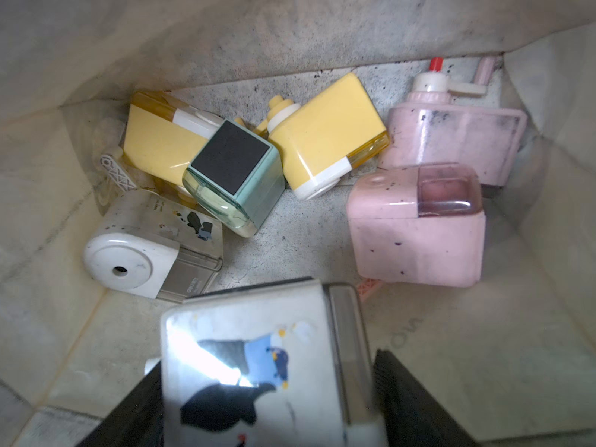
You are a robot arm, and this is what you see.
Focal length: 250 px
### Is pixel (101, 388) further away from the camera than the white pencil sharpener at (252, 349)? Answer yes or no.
Yes.

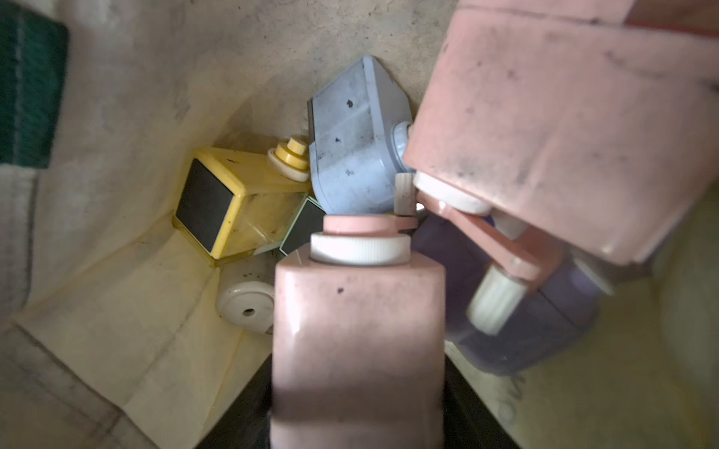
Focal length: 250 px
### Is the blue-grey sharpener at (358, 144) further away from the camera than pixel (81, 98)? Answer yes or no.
Yes.

